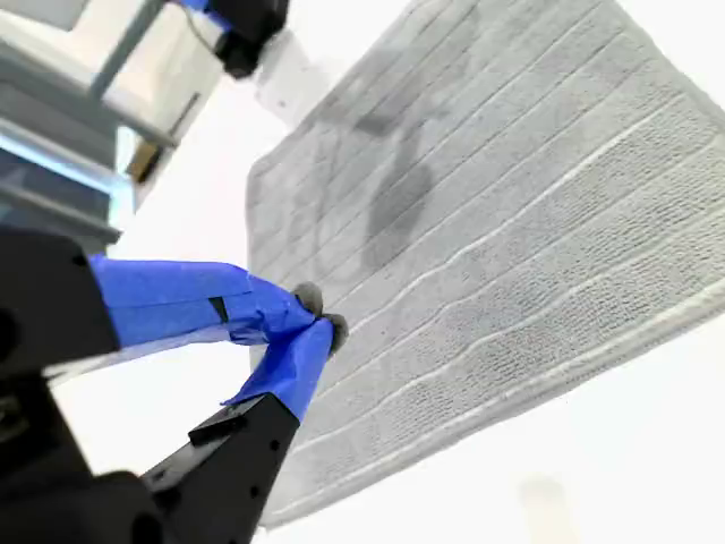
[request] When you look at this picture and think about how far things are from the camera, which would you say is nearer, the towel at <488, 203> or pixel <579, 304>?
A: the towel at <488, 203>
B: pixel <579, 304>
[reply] B
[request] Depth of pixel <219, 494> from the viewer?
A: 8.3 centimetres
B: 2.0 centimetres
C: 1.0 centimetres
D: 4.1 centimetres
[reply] A
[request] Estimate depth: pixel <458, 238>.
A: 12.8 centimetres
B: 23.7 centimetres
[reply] B
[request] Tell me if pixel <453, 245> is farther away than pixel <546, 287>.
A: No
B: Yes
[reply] B
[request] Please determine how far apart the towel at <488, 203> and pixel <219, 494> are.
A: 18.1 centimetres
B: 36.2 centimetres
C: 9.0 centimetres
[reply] A
